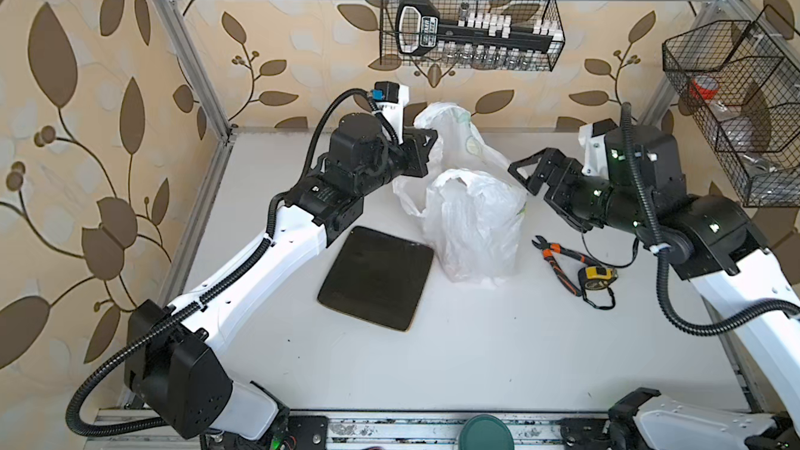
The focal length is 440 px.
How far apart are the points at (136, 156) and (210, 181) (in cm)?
29.3
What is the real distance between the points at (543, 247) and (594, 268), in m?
0.125
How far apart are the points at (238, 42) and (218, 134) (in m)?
0.312
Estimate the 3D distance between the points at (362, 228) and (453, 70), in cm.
46.1
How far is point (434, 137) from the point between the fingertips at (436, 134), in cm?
1.3
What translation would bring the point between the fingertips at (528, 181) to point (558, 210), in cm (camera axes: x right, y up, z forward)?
2.0, -3.9, -7.2
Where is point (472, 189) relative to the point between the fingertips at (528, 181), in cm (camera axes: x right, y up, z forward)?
-8.6, -1.2, 0.3
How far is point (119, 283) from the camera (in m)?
0.843
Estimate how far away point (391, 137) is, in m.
0.623
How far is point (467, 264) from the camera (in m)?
0.832
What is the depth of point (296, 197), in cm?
55.4
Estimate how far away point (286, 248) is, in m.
0.501
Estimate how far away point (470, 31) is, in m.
0.849
